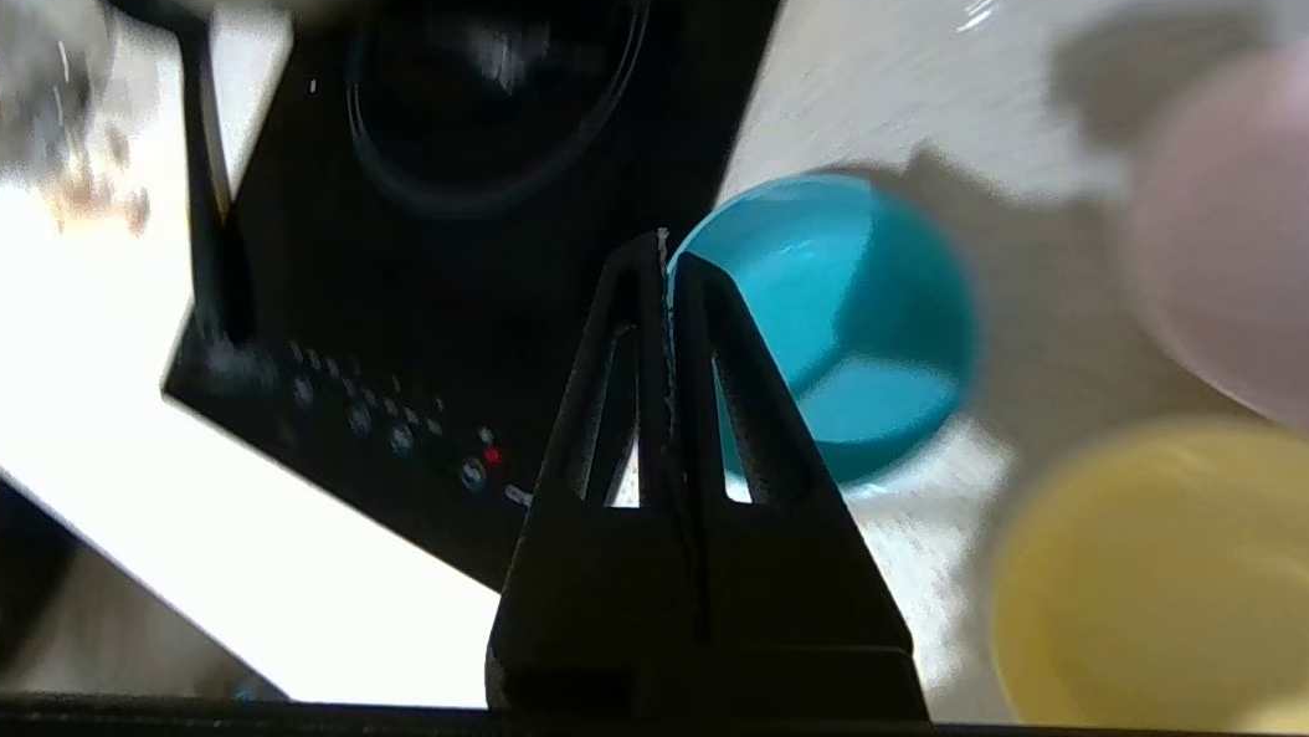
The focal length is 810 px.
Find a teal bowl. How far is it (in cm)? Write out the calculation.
Location: (842, 321)
Opposite edges: (772, 182), (938, 431)
Span in pixels = √((938 − 772)² + (431 − 182)²) = 299 px
True span ≈ 10.5 cm
Distance = focal length × true span ÷ span in pixels = 810 × 10.5 ÷ 299 = 28.4 cm
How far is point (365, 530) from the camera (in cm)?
40.2
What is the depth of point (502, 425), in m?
0.379
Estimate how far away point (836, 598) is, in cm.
7.3
